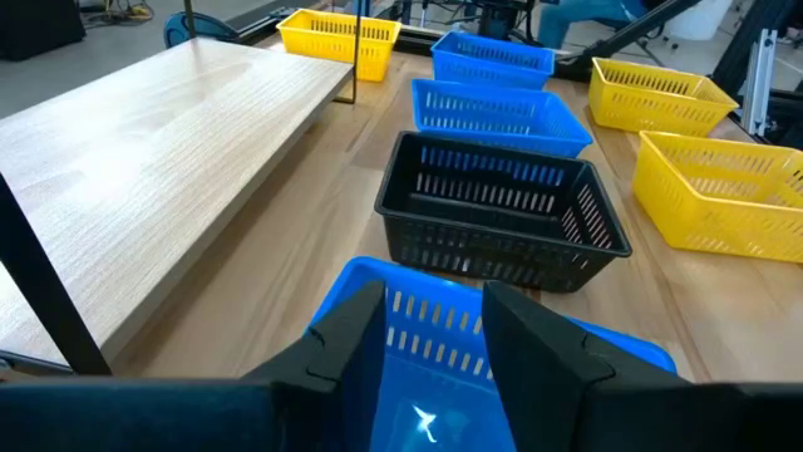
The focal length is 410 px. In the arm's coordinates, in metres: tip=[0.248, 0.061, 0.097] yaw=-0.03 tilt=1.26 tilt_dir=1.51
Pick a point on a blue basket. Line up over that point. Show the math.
Blue basket: at (438, 376)
Spot straight below the gripper: below the picture
Offset right in the picture ≈ 0.019 m
Offset up in the picture ≈ 0.053 m
Picture right, in the arm's axes = (cos(yaw), sin(yaw)) = (cos(-0.03), sin(-0.03)) = (1.000, -0.030)
Picture up, in the arm's axes = (-sin(yaw), cos(yaw)) = (0.030, 1.000)
Move = offset right × picture right + offset up × picture up = 0.019 × (1.000, -0.030) + 0.053 × (0.030, 1.000) = (0.021, 0.052) m
New position = tip + move = (0.248, 0.061) + (0.021, 0.052) = (0.269, 0.113) m
Distance to move = √(0.021² + 0.052²) = 0.056 m
Lined up before moving (within 0.02 m)? 0.056 ≥ 0.02, so no
